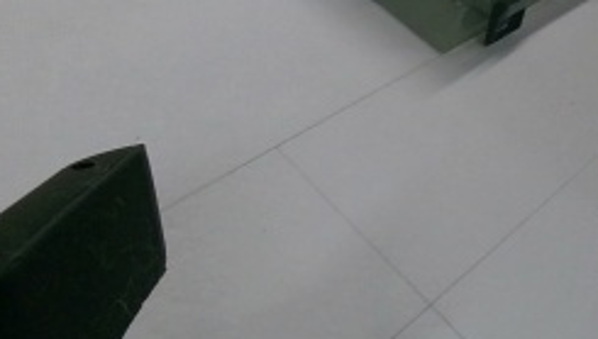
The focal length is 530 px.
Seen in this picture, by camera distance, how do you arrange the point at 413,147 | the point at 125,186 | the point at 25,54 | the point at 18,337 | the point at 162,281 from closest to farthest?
1. the point at 18,337
2. the point at 125,186
3. the point at 162,281
4. the point at 413,147
5. the point at 25,54

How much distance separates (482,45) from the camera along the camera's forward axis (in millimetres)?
282

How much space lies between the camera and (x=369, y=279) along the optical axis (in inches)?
7.71

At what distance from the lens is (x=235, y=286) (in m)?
0.192

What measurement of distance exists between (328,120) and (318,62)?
0.128ft

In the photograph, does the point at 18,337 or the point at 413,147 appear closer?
the point at 18,337

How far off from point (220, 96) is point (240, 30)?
4.7cm

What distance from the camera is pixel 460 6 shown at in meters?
0.249

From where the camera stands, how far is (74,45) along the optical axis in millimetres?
265

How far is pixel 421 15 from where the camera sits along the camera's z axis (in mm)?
274

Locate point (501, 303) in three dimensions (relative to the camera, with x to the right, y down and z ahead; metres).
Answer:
(0.077, 0.051, 0.191)

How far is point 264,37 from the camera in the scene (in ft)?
0.906

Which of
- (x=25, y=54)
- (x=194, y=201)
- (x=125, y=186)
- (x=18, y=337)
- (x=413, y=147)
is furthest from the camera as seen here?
(x=25, y=54)

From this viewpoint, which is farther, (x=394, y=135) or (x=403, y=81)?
(x=403, y=81)

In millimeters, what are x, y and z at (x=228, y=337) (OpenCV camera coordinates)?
(-24, 57, 181)

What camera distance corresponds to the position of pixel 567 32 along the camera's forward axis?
29.4cm

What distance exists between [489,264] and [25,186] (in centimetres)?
18.1

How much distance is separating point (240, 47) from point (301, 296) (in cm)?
13.5

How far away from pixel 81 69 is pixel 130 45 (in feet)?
0.084

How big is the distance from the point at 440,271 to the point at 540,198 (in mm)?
63

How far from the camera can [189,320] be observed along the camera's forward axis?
184mm

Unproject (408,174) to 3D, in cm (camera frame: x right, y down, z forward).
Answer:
(4.8, 0.2, 22.7)

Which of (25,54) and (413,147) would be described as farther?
(25,54)
